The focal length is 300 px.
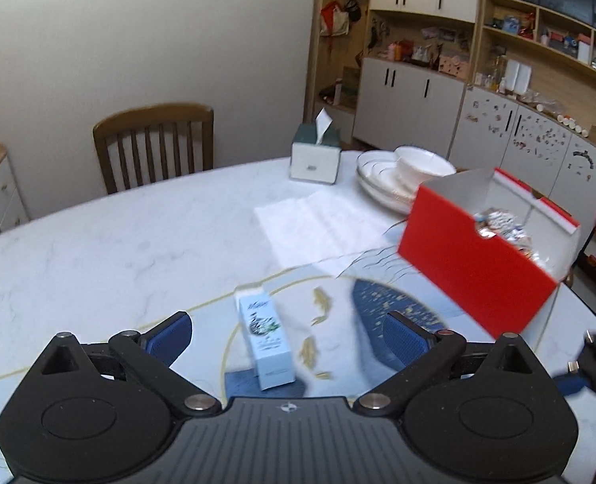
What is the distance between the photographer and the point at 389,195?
1.466 ft

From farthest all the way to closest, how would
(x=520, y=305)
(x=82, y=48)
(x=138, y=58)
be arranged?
(x=138, y=58)
(x=82, y=48)
(x=520, y=305)

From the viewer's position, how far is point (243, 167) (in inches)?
22.22

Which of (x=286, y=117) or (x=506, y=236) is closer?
(x=506, y=236)

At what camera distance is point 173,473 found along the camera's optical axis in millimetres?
36

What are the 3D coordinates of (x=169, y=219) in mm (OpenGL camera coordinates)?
(-189, 34, -410)

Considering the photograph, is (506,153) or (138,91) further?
(506,153)

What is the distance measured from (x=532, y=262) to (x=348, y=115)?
2701 millimetres

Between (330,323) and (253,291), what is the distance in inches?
3.34

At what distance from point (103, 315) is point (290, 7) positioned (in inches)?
50.15

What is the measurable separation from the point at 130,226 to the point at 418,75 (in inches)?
88.72

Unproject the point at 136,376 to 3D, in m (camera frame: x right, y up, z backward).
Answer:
(-0.044, -0.037, -0.066)

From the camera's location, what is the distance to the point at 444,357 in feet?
0.257

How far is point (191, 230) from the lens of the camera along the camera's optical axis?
39.3 centimetres

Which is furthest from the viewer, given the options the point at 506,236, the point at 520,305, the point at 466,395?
the point at 506,236

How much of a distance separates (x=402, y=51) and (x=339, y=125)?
3.229 ft

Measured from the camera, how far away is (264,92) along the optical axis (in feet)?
3.768

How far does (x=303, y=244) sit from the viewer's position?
391 mm

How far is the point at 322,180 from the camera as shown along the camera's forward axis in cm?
53.5

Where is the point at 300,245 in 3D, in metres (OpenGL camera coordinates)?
(0.004, -0.005, -0.389)

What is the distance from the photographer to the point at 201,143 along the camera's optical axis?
1.015 meters

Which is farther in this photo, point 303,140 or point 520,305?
point 303,140

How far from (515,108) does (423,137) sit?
2.616 feet
